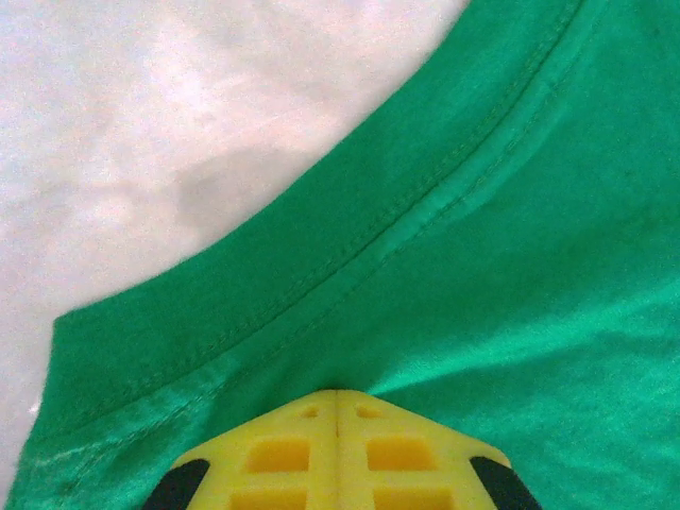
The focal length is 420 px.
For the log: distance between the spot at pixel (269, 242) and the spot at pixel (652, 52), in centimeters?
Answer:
9.7cm
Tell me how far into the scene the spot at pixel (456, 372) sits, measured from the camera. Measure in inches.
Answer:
3.9in
